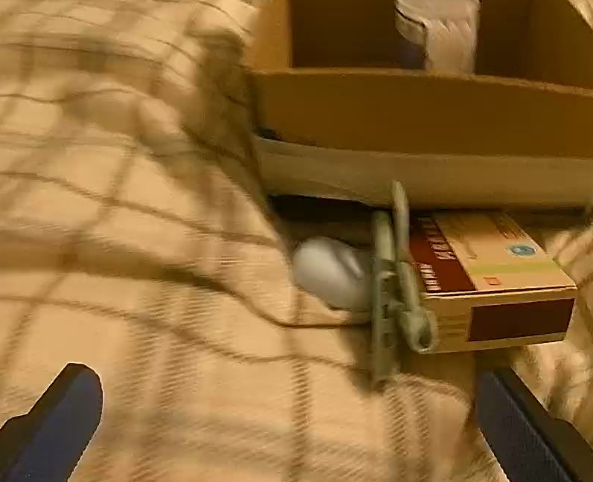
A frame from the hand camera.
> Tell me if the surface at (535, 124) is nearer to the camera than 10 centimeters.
No.
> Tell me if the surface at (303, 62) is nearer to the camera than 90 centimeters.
Yes.
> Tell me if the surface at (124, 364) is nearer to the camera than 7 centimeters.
No.
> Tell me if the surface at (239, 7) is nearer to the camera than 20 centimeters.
No.
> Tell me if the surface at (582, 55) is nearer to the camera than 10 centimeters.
No.
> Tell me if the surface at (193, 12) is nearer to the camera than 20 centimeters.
No.
